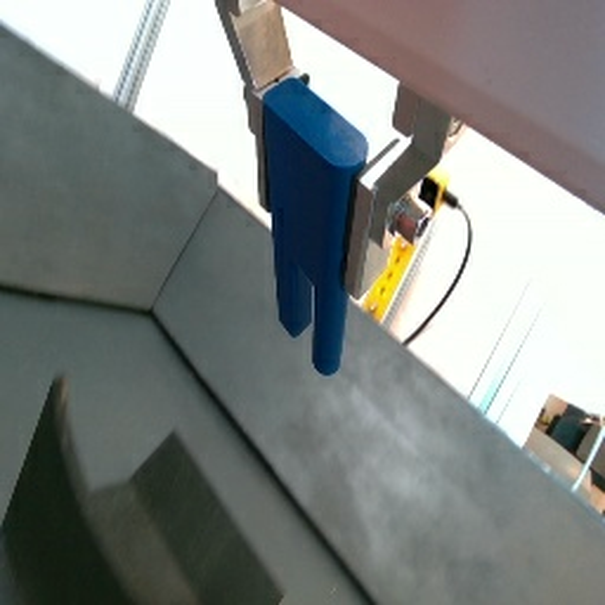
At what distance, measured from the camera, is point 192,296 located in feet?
1.64

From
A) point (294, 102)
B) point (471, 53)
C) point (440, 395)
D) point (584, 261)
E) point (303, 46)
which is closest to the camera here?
point (471, 53)

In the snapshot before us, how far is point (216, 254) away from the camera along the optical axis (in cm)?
54.4

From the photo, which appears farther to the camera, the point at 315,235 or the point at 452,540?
the point at 452,540

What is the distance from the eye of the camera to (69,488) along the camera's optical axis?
17.2cm

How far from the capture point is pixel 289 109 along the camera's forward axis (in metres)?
0.12

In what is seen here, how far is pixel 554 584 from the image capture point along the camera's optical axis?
32.5cm

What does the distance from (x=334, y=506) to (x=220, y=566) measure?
5.95 inches

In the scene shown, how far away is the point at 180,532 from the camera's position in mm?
245

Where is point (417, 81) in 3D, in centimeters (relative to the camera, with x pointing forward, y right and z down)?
(7.6, 2.5, -3.4)

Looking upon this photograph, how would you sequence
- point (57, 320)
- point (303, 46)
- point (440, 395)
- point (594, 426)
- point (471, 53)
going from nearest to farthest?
point (471, 53) → point (57, 320) → point (440, 395) → point (303, 46) → point (594, 426)

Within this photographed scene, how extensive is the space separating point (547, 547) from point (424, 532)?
0.11 meters

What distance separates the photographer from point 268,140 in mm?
129

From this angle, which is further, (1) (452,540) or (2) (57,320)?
(2) (57,320)

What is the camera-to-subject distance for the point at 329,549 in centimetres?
34.4

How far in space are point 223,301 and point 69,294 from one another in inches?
6.99

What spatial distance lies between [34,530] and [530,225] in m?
0.57

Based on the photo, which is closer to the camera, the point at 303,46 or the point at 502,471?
the point at 502,471

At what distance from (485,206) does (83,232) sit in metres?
0.53

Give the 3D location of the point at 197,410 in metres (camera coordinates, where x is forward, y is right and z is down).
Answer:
(0.395, -0.105, 0.084)

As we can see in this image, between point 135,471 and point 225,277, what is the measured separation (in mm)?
280

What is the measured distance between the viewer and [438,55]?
7.1 centimetres

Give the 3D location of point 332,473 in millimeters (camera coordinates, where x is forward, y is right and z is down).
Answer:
(373, 37, 128)
